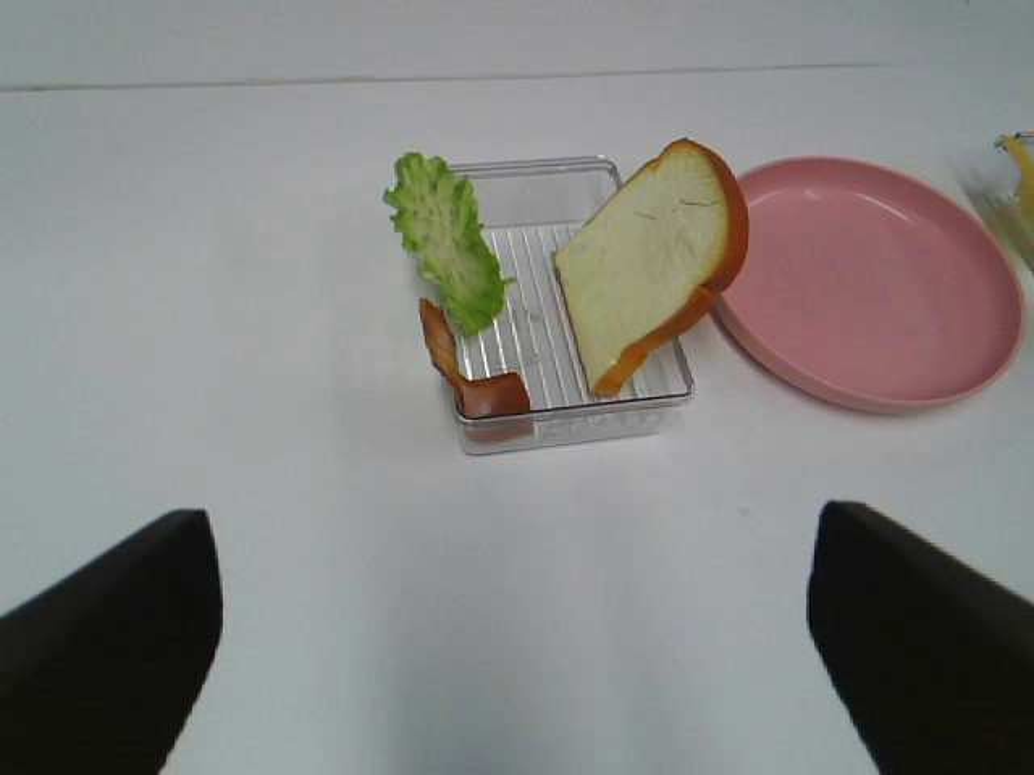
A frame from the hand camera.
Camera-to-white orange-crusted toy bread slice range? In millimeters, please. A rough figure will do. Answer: 452 millimetres
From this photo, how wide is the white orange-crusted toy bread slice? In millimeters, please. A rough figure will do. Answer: 134 millimetres
